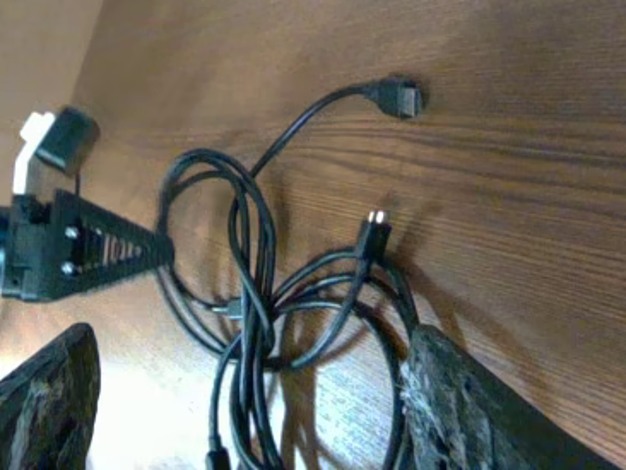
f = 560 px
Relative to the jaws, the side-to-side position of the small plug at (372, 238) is 6.2 centimeters to the right.
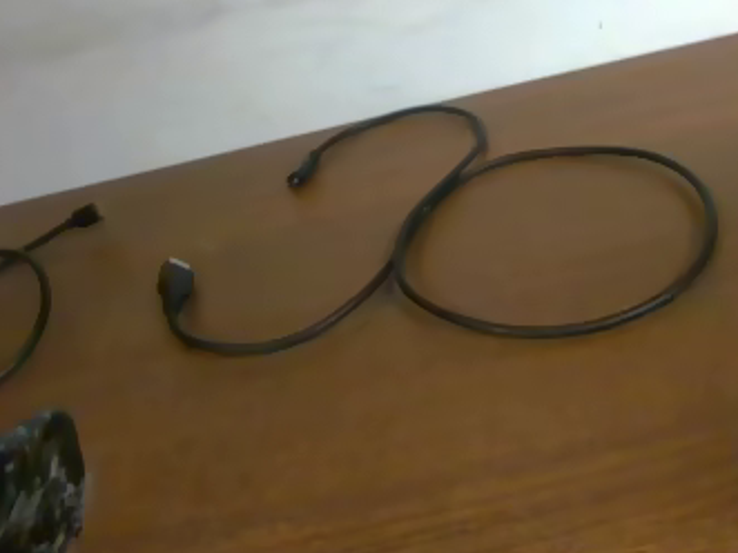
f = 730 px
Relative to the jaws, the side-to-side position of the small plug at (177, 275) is 16.8 centimeters to the left.
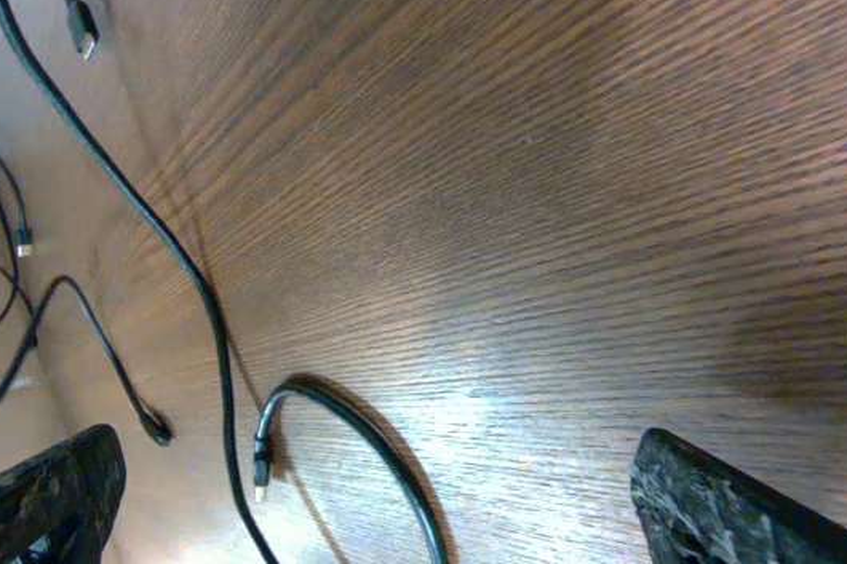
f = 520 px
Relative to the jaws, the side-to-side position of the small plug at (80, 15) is 15.6 centimeters to the left.
